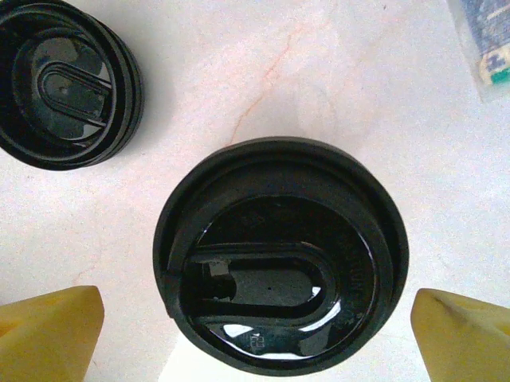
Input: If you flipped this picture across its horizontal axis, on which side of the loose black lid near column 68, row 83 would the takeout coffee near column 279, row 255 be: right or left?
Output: right
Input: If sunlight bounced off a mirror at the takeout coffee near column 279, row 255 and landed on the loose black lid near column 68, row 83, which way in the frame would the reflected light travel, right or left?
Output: left
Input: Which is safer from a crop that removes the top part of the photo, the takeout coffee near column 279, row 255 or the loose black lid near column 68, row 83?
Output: the takeout coffee
